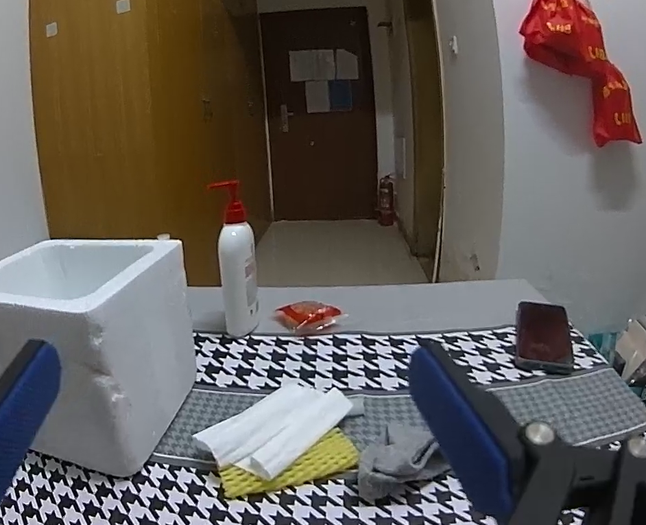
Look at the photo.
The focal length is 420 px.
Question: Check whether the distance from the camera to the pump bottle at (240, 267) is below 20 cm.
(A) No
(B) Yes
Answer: A

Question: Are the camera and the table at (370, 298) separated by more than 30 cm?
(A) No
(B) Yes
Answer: B

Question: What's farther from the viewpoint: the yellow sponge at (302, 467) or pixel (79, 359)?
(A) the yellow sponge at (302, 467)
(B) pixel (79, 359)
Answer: A

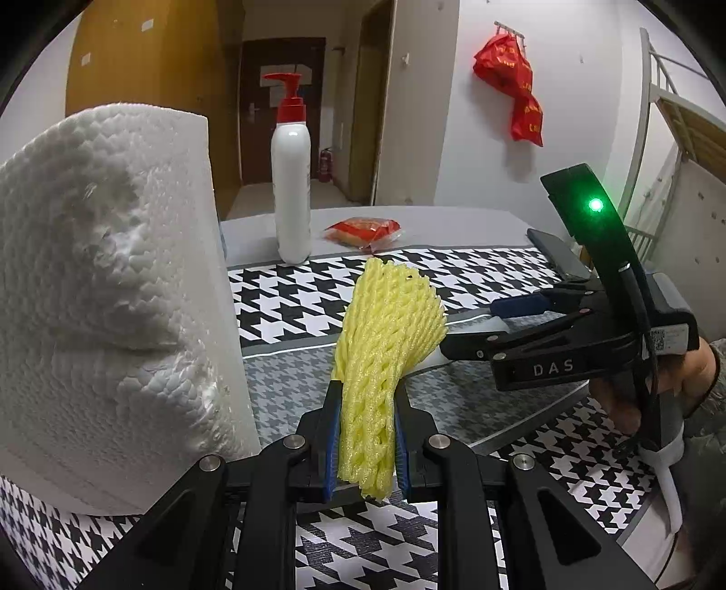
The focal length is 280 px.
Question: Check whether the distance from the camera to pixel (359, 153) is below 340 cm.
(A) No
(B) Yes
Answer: B

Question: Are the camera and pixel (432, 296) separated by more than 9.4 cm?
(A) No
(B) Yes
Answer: B

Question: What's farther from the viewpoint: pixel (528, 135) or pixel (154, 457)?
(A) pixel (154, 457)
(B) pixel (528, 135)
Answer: B

